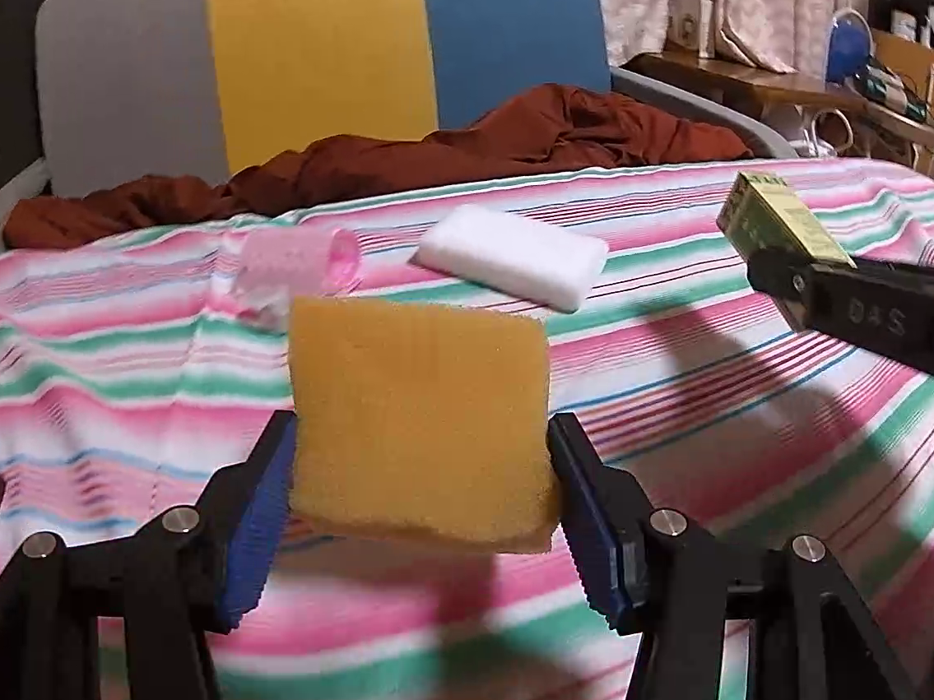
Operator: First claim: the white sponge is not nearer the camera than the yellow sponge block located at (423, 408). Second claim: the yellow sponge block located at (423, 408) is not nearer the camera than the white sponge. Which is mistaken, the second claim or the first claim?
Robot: the second claim
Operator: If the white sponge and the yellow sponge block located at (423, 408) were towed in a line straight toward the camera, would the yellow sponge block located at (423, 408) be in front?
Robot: yes
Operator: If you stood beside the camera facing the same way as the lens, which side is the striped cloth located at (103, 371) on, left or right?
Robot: left
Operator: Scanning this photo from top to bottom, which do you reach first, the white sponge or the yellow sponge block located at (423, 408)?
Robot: the white sponge
